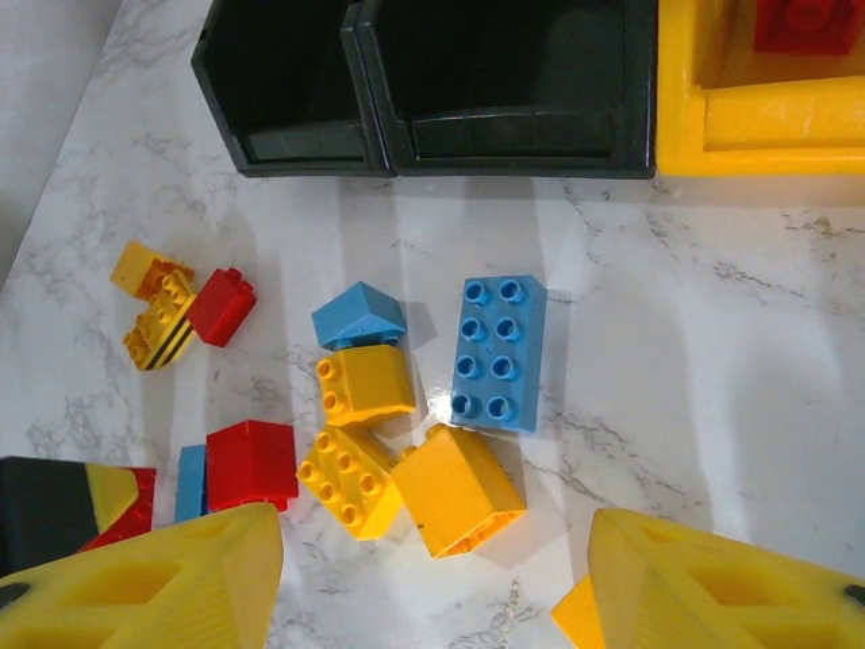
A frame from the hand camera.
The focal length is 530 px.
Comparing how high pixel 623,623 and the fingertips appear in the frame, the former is lower.
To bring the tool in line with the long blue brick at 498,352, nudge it right.
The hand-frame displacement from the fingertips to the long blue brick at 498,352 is 1.0 in right, 1.1 in down and 4.9 in forward.
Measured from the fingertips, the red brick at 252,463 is 7.3 in away.
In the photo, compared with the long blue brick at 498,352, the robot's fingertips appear lower.
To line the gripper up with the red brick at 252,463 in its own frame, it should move 3.5 in left and 3.7 in down.
